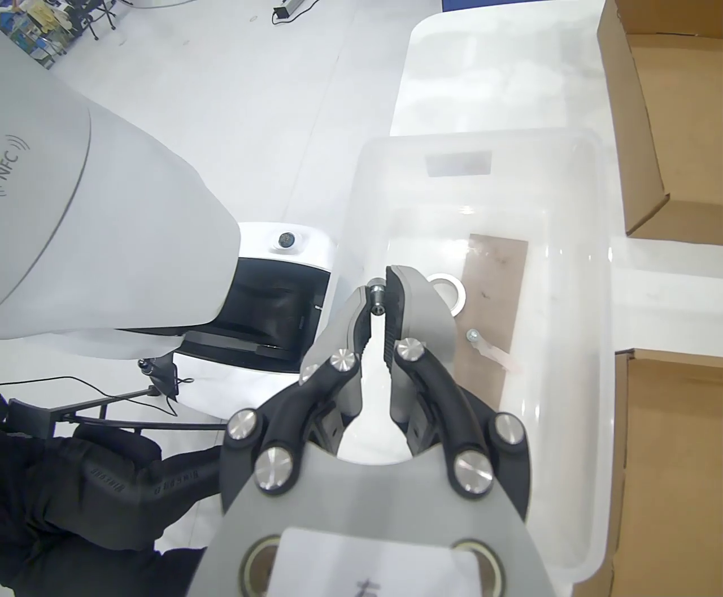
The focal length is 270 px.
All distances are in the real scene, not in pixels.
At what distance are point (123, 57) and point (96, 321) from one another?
362.4cm

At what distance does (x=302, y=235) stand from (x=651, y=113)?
683mm

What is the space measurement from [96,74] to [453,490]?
4.06m

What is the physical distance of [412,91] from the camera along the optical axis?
0.38 metres

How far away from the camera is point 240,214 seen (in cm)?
131.1

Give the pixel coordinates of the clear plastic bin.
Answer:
(566, 138)

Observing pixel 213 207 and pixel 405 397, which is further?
pixel 213 207

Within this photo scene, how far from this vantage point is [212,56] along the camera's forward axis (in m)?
1.81

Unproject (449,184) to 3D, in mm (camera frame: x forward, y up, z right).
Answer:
(292, 109, 86)

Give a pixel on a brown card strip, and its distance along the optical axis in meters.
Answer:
[497,267], 0.284 meters

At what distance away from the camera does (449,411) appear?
0.07 m

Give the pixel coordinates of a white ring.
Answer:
(449,294)

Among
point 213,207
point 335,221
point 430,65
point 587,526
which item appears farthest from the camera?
point 335,221

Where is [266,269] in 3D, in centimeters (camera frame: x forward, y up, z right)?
(77.1, 4.6, -29.7)

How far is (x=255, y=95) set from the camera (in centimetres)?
155.0

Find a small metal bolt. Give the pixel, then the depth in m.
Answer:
(374,294), 0.124 m

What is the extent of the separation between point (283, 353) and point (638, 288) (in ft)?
2.29

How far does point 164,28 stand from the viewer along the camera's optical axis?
2.17m

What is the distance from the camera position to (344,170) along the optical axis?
4.053 feet

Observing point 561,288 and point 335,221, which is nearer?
point 561,288

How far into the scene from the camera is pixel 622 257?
255 millimetres
